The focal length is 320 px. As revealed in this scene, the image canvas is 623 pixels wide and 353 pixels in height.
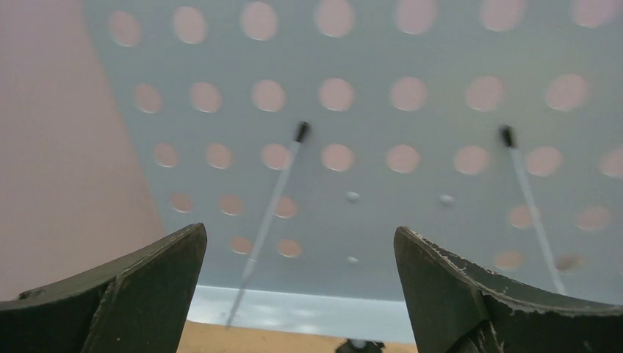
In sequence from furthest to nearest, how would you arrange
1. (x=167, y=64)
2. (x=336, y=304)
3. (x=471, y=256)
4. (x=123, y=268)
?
(x=336, y=304) > (x=471, y=256) > (x=167, y=64) > (x=123, y=268)

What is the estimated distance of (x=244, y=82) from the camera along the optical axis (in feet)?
0.66

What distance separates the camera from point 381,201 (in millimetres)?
232

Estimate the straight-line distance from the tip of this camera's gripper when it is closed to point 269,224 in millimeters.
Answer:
115

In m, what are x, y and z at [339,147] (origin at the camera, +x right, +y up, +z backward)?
(0.016, 0.020, -0.214)

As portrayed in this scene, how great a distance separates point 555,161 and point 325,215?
15.7 centimetres

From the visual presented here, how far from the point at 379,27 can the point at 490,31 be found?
0.193ft

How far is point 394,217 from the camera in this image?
0.780 ft

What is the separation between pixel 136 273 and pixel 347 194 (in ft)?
0.53

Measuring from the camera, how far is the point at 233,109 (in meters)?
0.21

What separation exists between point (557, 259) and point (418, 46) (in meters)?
0.20

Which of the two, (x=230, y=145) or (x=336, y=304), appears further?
(x=336, y=304)

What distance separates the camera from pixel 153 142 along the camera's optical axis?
232mm

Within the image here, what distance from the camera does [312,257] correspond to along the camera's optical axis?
0.27 meters

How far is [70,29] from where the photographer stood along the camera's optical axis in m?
0.20

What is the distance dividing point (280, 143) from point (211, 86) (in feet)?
0.19

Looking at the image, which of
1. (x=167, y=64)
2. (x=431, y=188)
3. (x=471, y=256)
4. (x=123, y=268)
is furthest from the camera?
(x=471, y=256)

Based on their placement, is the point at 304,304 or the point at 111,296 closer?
the point at 111,296

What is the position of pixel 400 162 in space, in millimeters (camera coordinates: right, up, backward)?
(57, 10, -214)

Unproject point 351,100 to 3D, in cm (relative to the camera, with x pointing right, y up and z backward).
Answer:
(2.2, 4.8, -19.7)

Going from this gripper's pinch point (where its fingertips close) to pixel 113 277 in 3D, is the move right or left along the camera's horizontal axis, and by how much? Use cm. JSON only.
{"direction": "left", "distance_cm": 4.5}

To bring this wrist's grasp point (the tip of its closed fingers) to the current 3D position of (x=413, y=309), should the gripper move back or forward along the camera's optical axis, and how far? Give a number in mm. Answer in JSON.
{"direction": "back", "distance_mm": 30}

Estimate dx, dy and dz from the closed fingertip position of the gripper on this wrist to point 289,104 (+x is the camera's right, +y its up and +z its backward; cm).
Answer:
(-1.0, 7.1, -5.5)

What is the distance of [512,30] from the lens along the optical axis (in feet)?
0.55

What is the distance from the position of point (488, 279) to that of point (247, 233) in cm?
21.1

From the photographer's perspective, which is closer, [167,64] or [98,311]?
[98,311]

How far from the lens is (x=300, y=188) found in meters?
0.24
